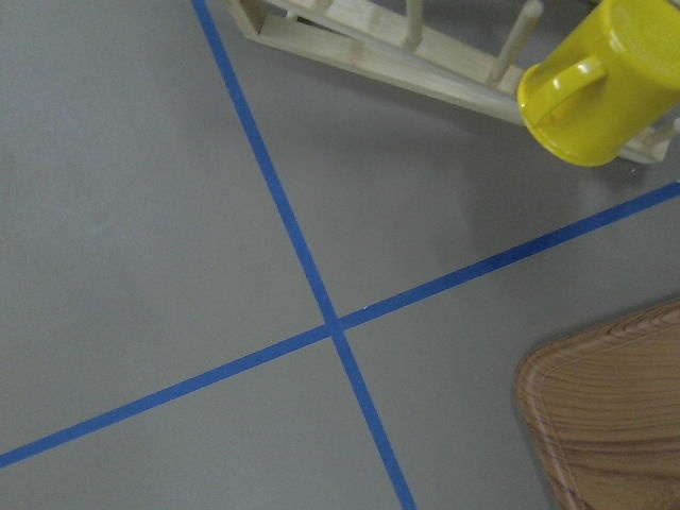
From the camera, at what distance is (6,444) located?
39.7cm

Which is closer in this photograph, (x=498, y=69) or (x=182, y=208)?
(x=498, y=69)

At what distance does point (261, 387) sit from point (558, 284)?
230 mm

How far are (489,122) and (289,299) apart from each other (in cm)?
19.6

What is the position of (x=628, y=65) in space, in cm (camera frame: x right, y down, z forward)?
(14.0, -9.3, 23.8)

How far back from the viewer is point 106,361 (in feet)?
1.275

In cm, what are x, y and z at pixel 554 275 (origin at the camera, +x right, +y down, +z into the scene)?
(15.3, 1.3, 35.2)

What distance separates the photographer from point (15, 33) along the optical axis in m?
0.402

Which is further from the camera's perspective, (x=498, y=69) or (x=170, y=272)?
(x=170, y=272)

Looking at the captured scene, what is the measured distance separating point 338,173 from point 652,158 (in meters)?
0.216

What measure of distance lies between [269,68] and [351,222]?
5.27 inches

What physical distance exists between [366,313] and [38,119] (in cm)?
30.7

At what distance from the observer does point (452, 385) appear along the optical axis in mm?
359

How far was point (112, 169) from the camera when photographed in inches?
15.38

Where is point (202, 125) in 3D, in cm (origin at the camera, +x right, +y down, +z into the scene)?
(-10.7, -10.2, 38.2)

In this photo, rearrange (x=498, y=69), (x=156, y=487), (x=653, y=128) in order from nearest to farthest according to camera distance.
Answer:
(x=498, y=69) < (x=653, y=128) < (x=156, y=487)

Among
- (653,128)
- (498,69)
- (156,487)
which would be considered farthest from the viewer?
(156,487)

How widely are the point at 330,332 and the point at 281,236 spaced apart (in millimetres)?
82

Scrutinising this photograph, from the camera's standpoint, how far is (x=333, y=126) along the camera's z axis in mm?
371

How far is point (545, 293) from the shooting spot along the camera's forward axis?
35.3cm

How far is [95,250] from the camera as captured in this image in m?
0.391

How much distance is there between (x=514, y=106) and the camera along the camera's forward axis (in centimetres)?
32.9

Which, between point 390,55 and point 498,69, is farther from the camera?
point 390,55
